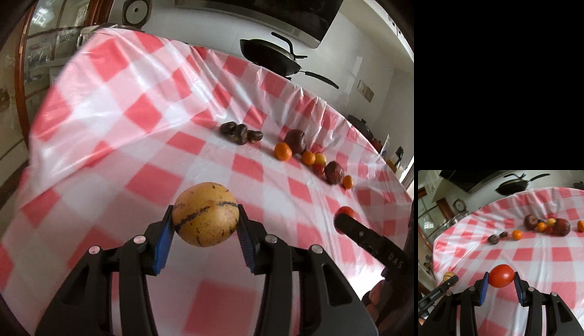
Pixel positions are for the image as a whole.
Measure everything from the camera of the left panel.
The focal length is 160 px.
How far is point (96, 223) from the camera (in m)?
0.121
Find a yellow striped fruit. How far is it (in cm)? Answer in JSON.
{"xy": [205, 214], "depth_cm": 8.9}
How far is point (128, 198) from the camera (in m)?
0.156
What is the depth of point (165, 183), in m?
0.187
